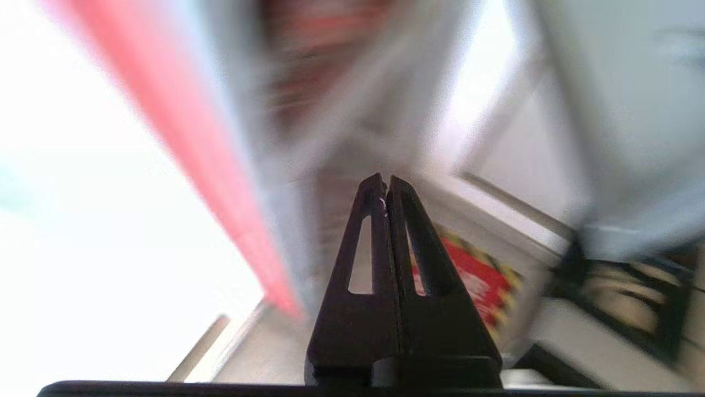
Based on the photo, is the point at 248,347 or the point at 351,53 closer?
the point at 351,53

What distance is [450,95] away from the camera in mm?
963

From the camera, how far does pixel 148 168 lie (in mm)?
435

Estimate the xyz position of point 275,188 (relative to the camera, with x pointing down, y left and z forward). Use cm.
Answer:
(-1.3, 8.2, 37.5)

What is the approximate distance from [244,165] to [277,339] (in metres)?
0.992

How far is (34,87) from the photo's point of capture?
298 millimetres

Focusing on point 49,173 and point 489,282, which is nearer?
point 49,173

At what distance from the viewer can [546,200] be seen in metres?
1.130

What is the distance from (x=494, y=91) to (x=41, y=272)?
37.28 inches

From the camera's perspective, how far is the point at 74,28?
284mm

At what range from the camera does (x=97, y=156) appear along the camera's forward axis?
38.1 cm

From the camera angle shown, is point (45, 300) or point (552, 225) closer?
point (45, 300)

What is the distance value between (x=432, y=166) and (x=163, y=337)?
91.8 cm

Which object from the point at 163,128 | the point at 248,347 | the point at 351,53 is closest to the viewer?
the point at 163,128

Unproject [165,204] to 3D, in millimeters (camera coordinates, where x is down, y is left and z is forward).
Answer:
(5, 260, 491)

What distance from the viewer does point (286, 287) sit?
0.602 meters

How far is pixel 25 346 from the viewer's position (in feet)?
1.468

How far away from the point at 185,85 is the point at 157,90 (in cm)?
5.1

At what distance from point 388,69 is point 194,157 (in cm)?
28.1

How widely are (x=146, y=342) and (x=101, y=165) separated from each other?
43.5 cm

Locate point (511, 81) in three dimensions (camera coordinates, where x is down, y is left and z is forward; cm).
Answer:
(-29.0, -38.4, 86.7)

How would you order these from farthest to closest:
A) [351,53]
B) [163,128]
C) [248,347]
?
[248,347] → [351,53] → [163,128]

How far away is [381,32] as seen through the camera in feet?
1.506
